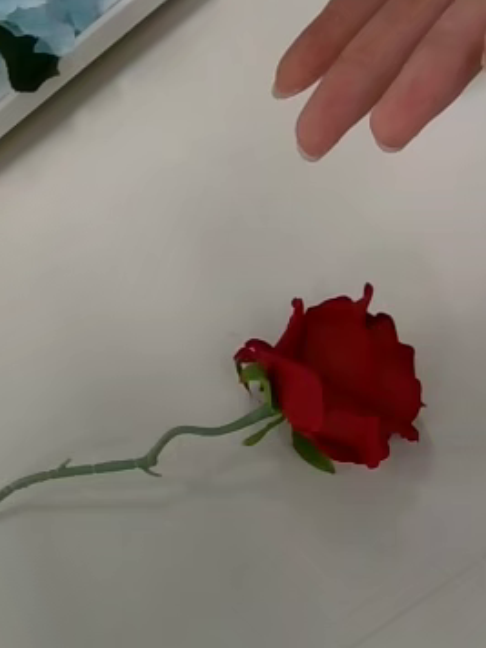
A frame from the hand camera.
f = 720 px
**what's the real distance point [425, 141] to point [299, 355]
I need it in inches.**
7.2 inches

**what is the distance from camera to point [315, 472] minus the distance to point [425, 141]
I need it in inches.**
-2.6 inches

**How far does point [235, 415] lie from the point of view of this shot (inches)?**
15.8 inches

